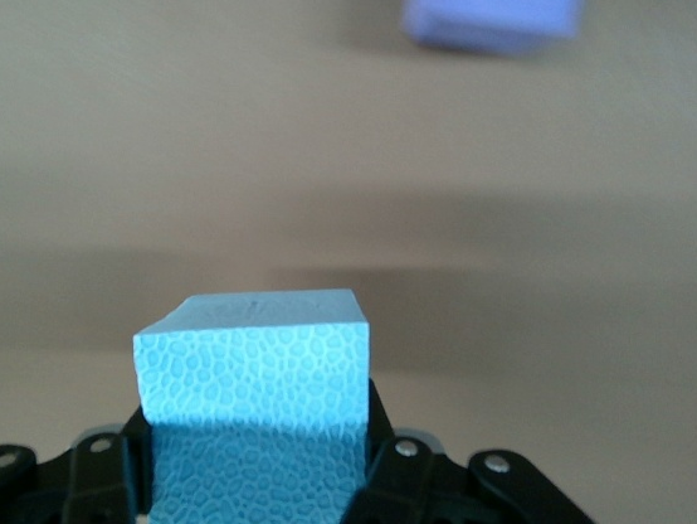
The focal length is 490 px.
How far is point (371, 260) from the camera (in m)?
0.277
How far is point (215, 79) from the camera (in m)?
0.258
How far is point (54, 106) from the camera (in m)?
0.262
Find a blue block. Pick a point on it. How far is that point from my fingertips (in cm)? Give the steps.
Where the fingertips would meet: at (270, 401), depth: about 16.4 cm
Blue block: at (253, 379), depth: about 11.8 cm
Forward = object depth - fingertip depth = 11.8 - 16.4 = -4.6 cm
Right of the fingertips: about -0.1 cm
Down from the fingertips: about -2.2 cm
Distance = sqrt(forward^2 + right^2 + down^2) = sqrt((-4.6)^2 + (-0.1)^2 + (-2.2)^2) = 5.1 cm
